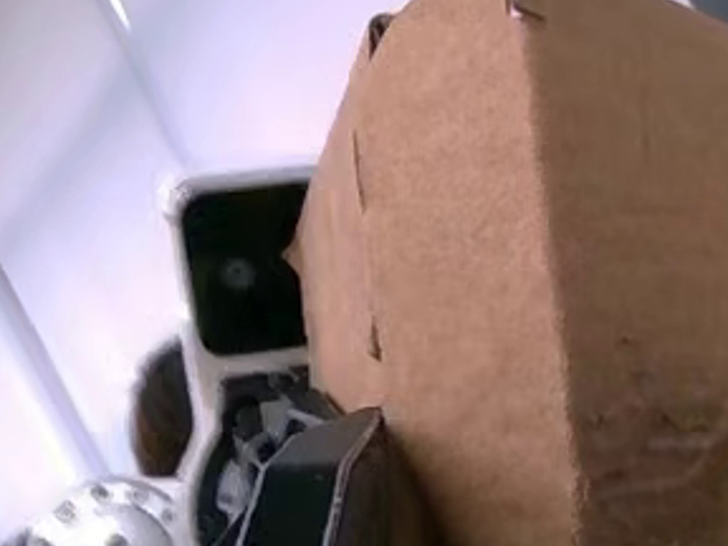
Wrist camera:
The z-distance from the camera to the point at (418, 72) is 4 inches.
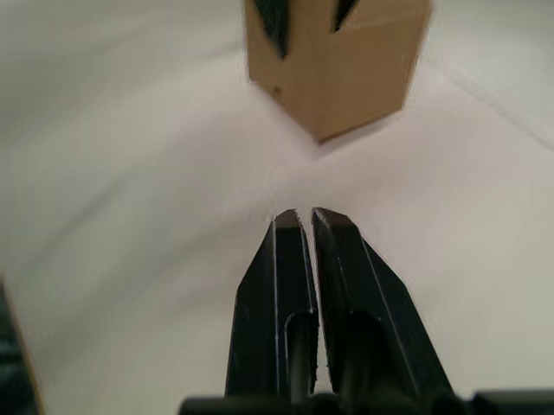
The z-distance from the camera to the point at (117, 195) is 9 inches.
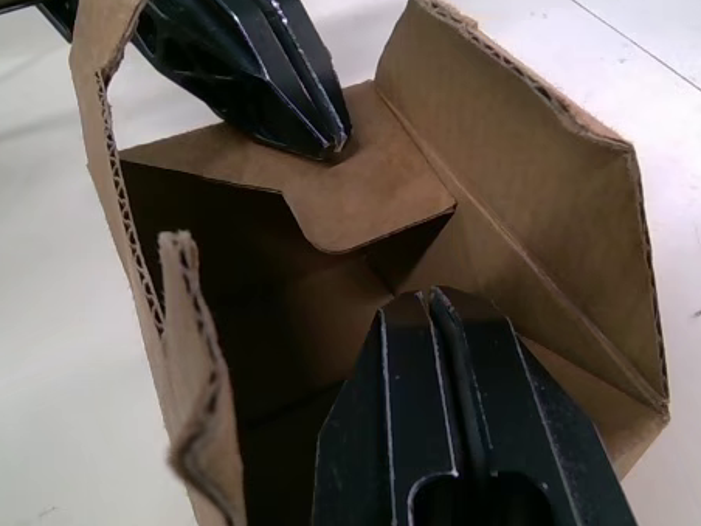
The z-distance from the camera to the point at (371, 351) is 3 inches.
